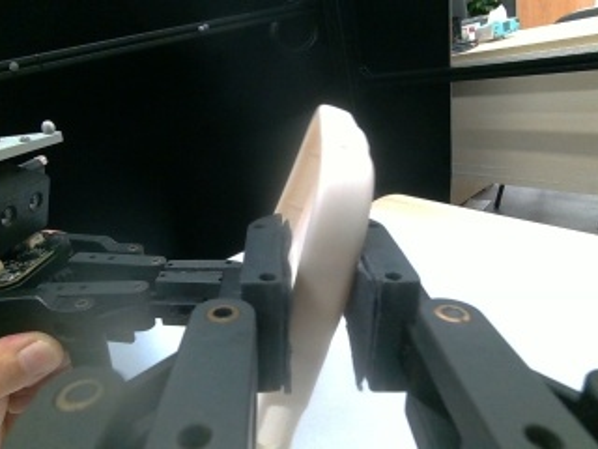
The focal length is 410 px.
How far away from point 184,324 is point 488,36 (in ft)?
6.099

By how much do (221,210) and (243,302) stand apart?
1.358m

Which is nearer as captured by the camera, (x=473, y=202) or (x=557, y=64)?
(x=557, y=64)

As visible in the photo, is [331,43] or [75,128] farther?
[331,43]

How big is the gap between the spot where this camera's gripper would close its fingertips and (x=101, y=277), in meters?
0.126

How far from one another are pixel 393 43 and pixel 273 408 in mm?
1388

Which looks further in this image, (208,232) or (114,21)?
(208,232)

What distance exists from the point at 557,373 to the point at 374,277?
267mm

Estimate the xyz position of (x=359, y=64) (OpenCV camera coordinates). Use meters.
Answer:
(0.210, -0.557, 1.426)

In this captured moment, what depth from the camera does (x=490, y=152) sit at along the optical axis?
5.188 ft

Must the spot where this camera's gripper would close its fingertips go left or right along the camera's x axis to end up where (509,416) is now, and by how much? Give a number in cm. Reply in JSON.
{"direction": "right", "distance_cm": 2.4}

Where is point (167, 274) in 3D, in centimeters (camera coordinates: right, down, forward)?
(-5.9, 2.2, 17.8)

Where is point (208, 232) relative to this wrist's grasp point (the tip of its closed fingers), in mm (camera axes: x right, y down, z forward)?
(-319, 21, 1283)

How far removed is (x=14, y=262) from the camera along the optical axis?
17.2cm

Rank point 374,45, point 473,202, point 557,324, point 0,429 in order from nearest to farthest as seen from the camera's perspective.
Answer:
point 0,429
point 557,324
point 374,45
point 473,202

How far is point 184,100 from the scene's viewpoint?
124.9cm

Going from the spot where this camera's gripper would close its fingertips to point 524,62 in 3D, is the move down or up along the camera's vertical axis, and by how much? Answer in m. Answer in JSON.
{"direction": "up", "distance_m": 0.406}

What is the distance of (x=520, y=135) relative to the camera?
1.468m

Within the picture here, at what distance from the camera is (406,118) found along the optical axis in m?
1.372

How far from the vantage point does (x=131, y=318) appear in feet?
0.534

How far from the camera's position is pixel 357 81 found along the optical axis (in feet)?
4.763

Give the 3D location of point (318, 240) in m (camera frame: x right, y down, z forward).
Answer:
(0.004, 0.003, 0.086)

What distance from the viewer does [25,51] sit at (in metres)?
0.980

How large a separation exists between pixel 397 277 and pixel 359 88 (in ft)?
4.875

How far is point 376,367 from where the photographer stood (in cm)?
8.2

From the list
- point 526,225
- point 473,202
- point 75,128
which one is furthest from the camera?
point 473,202

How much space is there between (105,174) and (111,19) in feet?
1.407
